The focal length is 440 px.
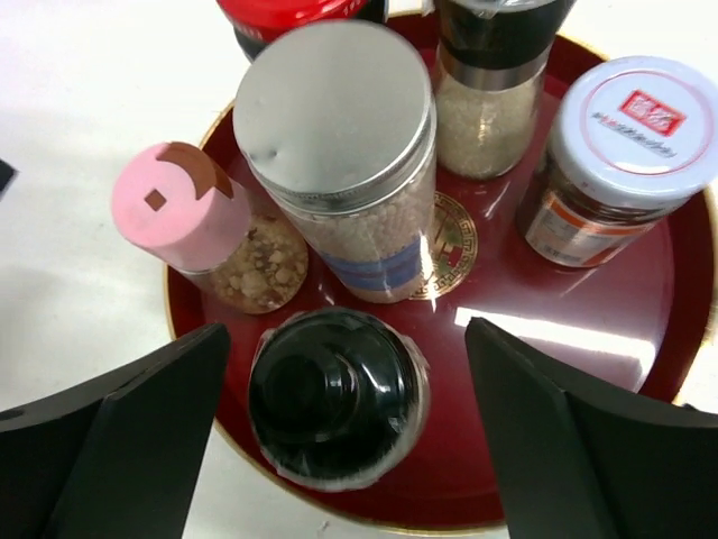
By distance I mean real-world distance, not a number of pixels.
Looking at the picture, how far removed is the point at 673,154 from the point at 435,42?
185mm

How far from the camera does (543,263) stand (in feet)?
0.822

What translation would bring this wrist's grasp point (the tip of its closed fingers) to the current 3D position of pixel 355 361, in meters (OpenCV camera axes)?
(0.003, 0.007, -0.017)

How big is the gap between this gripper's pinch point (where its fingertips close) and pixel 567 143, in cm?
11.0

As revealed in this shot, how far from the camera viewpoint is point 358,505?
0.218 metres

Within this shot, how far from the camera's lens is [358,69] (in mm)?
124

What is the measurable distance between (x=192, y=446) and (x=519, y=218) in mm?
203

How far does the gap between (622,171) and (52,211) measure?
0.361 metres

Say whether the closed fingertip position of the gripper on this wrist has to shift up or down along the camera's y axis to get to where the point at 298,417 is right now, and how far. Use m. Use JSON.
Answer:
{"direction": "down", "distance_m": 0.021}

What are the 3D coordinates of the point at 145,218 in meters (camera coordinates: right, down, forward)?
(-0.086, -0.022, 0.174)

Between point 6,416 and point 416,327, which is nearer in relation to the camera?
point 6,416

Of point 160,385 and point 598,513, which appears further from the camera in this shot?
point 160,385

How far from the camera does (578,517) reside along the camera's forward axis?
75 millimetres

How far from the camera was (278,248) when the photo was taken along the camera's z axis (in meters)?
0.235

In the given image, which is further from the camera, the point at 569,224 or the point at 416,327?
the point at 416,327

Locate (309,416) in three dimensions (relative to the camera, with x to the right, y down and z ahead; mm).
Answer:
(-14, 40, 123)

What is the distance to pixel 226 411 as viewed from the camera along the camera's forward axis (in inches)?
9.56

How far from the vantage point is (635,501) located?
0.198 ft

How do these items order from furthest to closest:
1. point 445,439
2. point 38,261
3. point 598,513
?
point 38,261 → point 445,439 → point 598,513

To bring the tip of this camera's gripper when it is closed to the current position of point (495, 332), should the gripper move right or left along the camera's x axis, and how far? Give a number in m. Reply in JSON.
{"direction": "right", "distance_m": 0.043}

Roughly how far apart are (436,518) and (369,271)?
0.413ft

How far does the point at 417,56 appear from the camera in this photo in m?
0.123

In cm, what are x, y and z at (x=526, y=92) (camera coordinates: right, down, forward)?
(7.8, -8.5, 20.6)

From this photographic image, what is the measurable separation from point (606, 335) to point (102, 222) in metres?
0.332

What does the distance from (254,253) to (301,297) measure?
62 mm

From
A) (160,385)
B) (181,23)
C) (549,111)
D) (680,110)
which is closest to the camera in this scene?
(160,385)

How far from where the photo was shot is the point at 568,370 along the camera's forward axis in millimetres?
96
